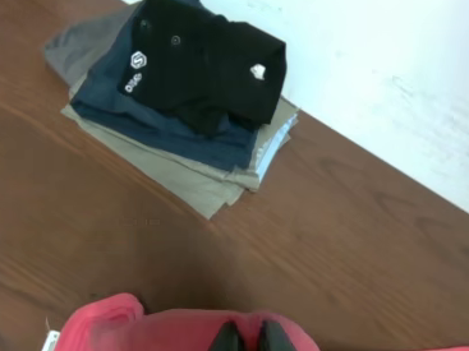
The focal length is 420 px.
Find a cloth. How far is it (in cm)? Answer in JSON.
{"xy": [205, 69], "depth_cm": 58.1}
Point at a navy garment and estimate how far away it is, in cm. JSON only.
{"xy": [105, 106], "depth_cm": 54.5}
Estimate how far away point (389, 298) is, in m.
0.616
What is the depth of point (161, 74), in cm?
56.4
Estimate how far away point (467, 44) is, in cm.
61.8
